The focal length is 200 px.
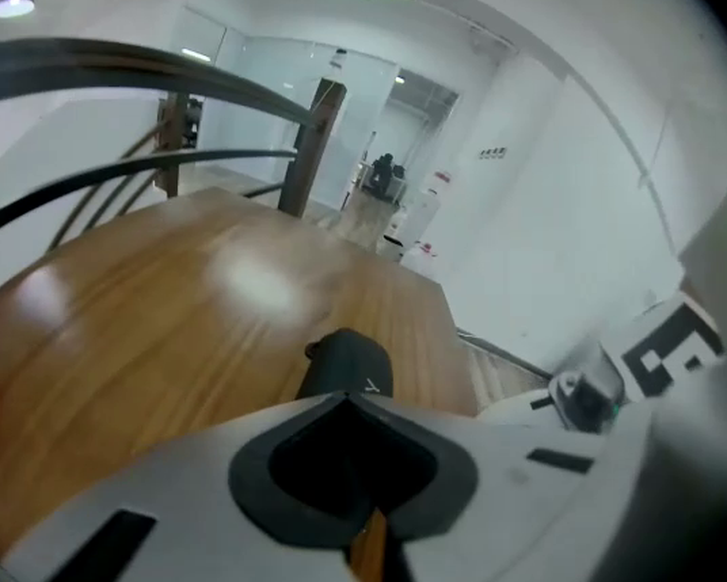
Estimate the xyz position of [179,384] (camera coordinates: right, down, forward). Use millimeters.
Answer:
(-134, 71, 109)

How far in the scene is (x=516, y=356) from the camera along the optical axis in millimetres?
1614

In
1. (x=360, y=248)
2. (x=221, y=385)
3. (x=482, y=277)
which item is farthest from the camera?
(x=482, y=277)

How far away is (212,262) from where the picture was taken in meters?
0.215

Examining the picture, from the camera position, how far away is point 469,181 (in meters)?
1.810

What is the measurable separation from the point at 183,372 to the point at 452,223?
88.02 inches

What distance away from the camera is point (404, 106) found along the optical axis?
4173mm

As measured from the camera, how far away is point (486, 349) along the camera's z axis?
166.7 centimetres

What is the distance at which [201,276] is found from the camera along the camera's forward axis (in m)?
0.192

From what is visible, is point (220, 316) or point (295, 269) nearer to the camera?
point (220, 316)

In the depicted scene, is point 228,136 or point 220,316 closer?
point 220,316

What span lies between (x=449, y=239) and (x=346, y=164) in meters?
1.924

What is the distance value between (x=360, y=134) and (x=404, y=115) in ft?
10.170

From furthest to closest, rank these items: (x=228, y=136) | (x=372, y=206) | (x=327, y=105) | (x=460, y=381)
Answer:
(x=372, y=206), (x=228, y=136), (x=327, y=105), (x=460, y=381)

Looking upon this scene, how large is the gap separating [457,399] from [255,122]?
3.832 meters

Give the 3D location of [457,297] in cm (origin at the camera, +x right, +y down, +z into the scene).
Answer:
(80.0, 5.6, 168.5)

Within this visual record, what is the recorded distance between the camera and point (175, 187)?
134.1 centimetres

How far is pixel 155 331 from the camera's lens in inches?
4.86

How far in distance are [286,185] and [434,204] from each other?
5.928ft

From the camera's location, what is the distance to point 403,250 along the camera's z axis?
260.5 cm

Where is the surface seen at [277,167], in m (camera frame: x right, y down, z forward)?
(-1.295, -1.932, 2.724)

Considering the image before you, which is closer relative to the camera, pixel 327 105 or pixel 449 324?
pixel 449 324

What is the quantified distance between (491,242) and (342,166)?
7.764 feet
